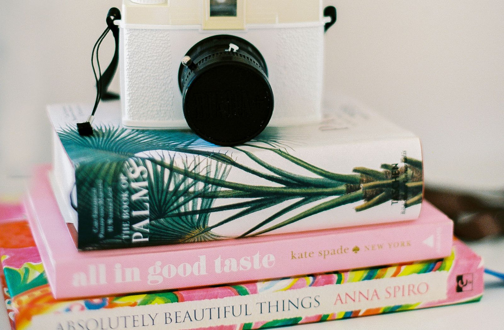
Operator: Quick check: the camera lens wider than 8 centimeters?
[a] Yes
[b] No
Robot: [b]
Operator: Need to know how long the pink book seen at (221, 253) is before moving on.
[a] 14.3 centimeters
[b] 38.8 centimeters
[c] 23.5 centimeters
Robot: [c]
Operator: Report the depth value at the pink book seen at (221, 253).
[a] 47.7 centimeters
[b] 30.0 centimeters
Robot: [a]
